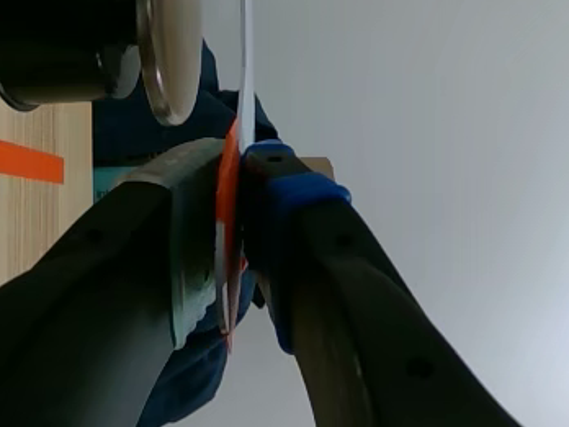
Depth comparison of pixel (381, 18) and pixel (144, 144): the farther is pixel (381, 18).
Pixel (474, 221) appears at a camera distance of 1221 mm.
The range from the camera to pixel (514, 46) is 984 mm.
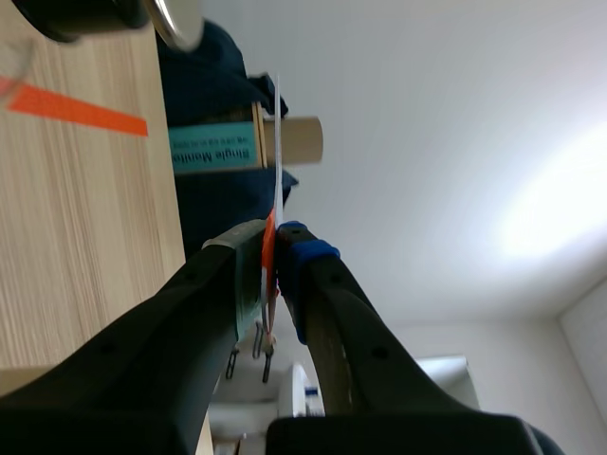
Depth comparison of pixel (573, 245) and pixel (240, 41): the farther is pixel (573, 245).
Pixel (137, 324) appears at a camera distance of 70 mm.
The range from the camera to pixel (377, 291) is 1889 mm.
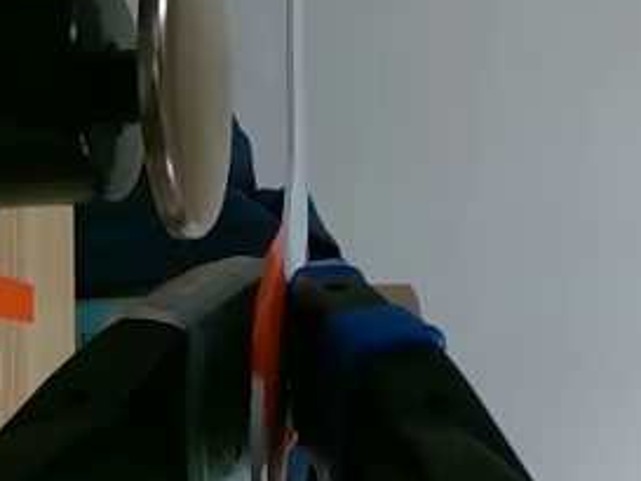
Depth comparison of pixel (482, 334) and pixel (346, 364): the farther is pixel (482, 334).
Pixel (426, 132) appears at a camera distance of 1018 mm.
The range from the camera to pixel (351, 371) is 101 mm.
